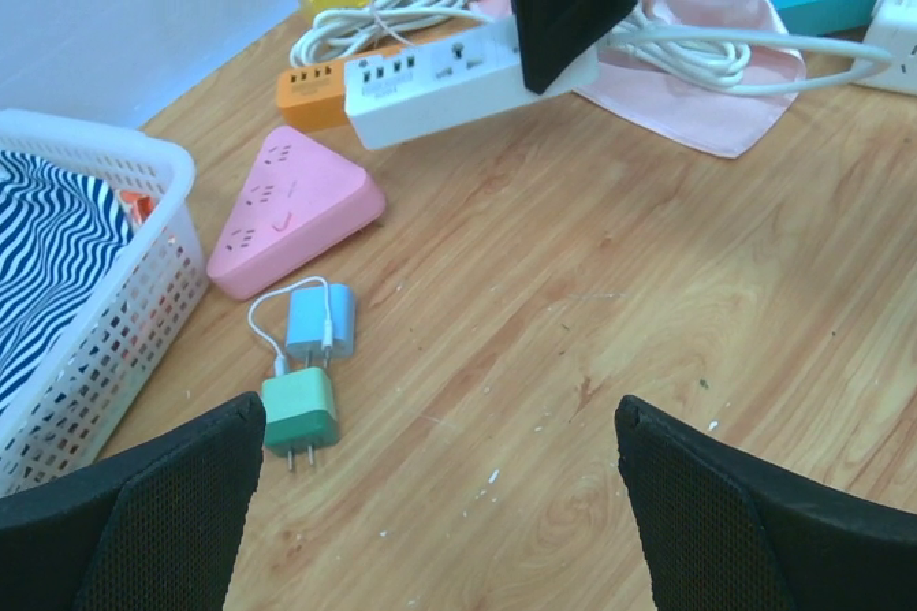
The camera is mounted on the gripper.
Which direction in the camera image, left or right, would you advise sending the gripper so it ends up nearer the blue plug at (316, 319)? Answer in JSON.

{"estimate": "left"}

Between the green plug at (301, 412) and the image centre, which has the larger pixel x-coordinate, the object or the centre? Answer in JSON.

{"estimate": "the centre"}

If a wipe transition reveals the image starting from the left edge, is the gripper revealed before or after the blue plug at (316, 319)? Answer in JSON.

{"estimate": "after"}

